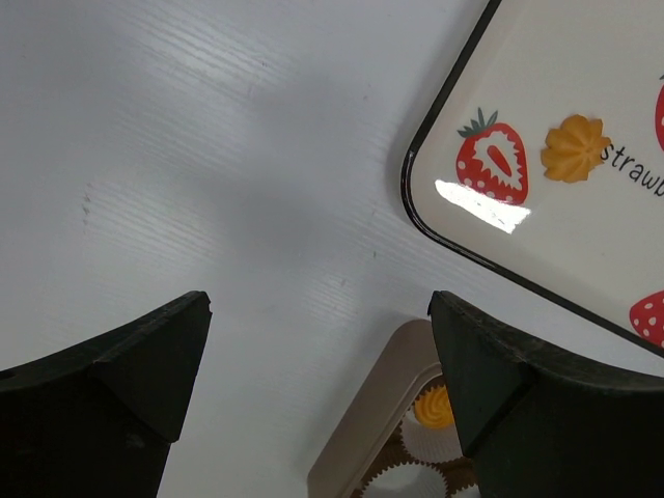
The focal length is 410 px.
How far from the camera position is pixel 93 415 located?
77 mm

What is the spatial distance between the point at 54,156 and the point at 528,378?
0.260 m

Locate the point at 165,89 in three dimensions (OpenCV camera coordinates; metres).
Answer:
(-0.094, -0.092, 0.224)

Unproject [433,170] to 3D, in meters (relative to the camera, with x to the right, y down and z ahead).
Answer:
(0.062, -0.053, 0.256)

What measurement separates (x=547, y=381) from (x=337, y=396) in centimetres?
25.7

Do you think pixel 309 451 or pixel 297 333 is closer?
pixel 297 333

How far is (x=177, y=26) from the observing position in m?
0.215

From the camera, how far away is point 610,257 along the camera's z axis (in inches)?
11.60

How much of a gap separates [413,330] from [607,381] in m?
0.224

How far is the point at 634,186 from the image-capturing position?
27.7cm

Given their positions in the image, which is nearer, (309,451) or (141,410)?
(141,410)

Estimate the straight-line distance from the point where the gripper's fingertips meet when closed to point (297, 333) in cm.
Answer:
14.5

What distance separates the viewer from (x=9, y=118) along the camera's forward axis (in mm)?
219

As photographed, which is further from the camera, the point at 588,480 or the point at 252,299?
the point at 252,299

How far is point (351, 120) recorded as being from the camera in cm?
24.3

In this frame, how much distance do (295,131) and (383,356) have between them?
6.62 inches

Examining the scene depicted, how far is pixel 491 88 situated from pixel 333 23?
10.1 cm

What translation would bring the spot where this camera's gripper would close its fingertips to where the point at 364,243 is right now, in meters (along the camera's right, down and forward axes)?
(0.026, -0.024, 0.121)

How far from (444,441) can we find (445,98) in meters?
0.252

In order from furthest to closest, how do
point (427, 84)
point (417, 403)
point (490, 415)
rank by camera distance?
point (417, 403) → point (427, 84) → point (490, 415)

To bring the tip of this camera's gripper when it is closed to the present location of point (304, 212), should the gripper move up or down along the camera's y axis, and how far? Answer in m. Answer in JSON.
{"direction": "up", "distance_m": 0.043}

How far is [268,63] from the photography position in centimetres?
22.7

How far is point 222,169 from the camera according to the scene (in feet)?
0.797

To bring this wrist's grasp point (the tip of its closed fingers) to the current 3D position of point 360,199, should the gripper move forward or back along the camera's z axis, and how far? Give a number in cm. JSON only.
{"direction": "forward", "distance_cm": 11.1}

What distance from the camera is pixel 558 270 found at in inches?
11.52

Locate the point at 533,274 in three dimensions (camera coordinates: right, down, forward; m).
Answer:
(0.143, 0.014, 0.291)

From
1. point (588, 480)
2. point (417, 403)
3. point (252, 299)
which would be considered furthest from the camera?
point (417, 403)
